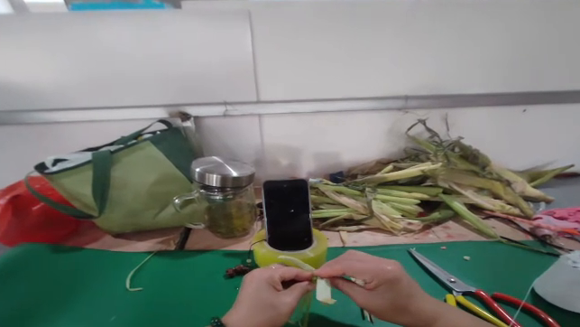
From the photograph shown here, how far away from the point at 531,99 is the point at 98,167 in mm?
945

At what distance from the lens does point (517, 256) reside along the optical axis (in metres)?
0.454

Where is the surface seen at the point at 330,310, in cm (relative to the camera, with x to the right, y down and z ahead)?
(5.3, 24.0, 30.4)

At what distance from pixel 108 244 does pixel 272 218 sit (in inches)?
13.78

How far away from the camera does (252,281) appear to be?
0.825 feet

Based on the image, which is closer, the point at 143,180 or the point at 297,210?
the point at 297,210

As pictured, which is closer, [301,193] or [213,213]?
[301,193]

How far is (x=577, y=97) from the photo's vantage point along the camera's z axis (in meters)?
0.796

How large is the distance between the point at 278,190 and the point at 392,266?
0.792 ft

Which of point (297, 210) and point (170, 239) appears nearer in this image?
point (297, 210)

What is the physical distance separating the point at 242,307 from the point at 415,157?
0.646 meters

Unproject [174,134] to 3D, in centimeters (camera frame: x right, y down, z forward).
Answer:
(-22.1, -6.9, 57.2)

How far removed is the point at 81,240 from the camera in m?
0.531

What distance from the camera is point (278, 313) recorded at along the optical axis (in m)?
0.224

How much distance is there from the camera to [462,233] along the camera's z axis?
20.52 inches

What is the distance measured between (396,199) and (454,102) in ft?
1.166

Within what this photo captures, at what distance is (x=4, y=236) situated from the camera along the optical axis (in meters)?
0.464

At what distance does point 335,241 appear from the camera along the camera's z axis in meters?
0.489

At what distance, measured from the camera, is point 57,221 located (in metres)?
0.558

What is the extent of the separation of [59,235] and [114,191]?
232 mm

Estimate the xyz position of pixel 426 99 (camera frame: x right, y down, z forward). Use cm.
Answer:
(30.6, -17.8, 72.3)
